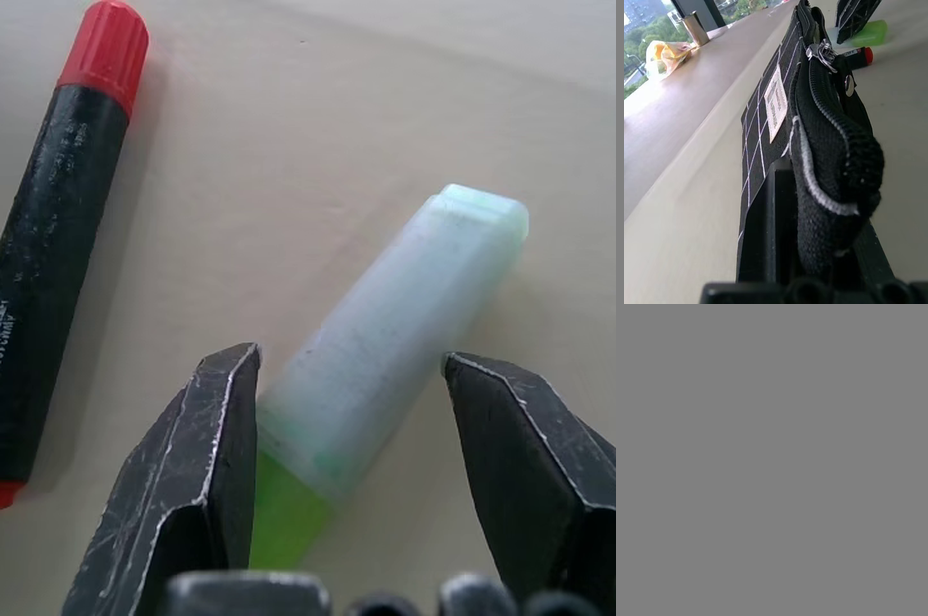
The segment joining pixel (176, 165) and the highlighter at (404, 347) has a length of 7.5 cm.
The distance of pixel (465, 423) from pixel (269, 319) is about 5.0 cm.
The range from the camera to the highlighter at (404, 347) is 9.9 cm.
distance from pixel (248, 545) to pixel (333, 208) is roughly 8.2 cm
Between pixel (44, 245) and pixel (182, 181), the greater distance from the camera belongs to pixel (182, 181).
distance from pixel (44, 245) to pixel (182, 181) is roughly 3.7 cm
From the viewpoint, pixel (269, 319) is farther than pixel (465, 423) by approximately 3.0 cm.
Of pixel (248, 545) and pixel (176, 165), the one nearer the lens is pixel (248, 545).
